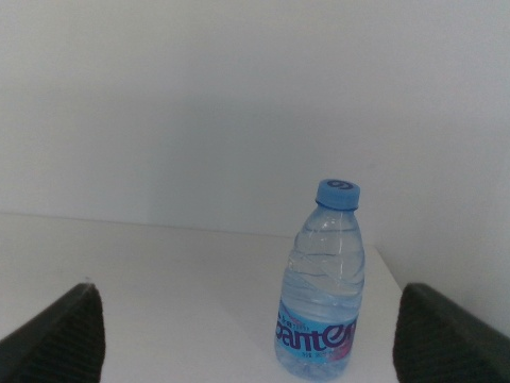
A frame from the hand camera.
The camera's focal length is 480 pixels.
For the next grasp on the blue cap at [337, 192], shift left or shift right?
right
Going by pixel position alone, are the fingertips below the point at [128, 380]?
no
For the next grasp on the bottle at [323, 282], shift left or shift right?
right
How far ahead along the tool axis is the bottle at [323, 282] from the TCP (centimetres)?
23.2
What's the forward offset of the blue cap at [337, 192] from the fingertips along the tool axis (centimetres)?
24.1
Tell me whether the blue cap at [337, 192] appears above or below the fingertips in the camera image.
above
